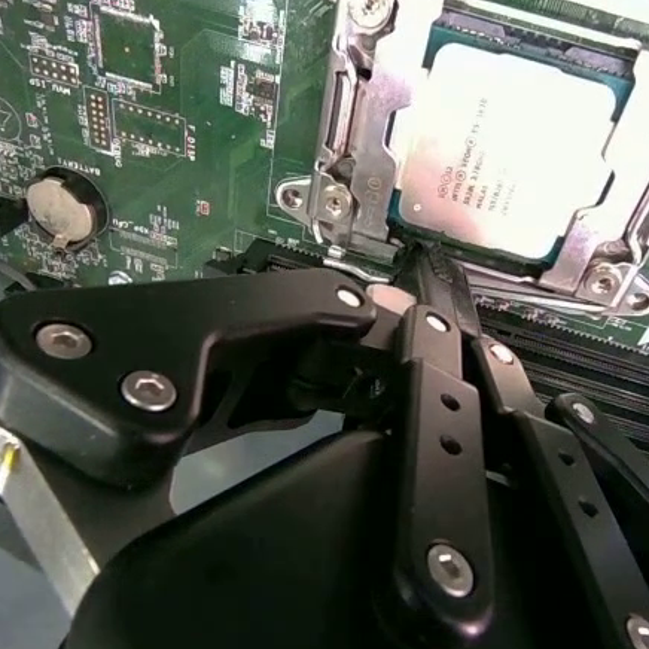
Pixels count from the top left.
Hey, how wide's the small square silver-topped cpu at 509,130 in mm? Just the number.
46
